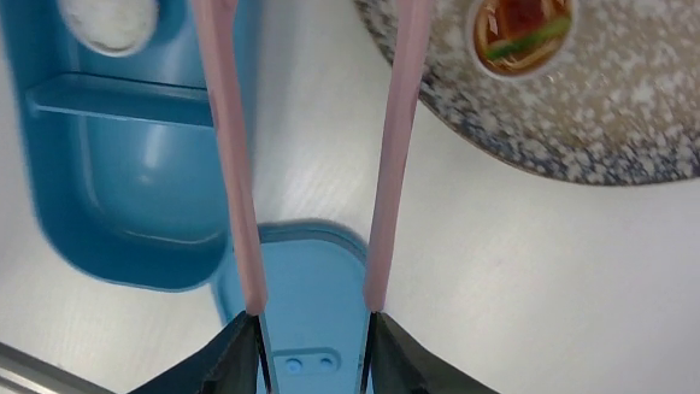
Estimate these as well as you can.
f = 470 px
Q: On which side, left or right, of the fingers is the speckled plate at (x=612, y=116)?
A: Right
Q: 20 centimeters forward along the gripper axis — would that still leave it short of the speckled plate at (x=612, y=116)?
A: No
